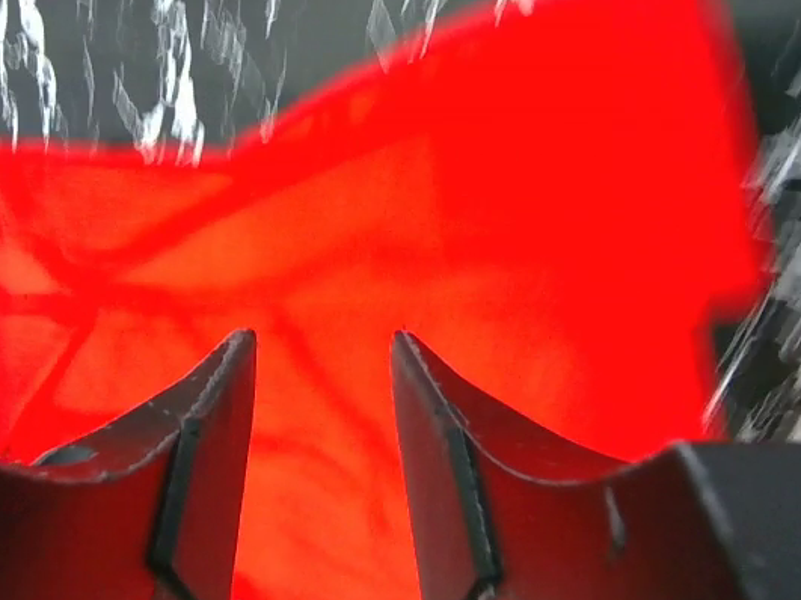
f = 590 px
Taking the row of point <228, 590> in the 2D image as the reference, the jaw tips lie above it.
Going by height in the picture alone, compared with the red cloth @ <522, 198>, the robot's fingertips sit lower.
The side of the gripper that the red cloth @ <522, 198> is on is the right.
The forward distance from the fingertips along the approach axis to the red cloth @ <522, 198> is 11.0 cm.
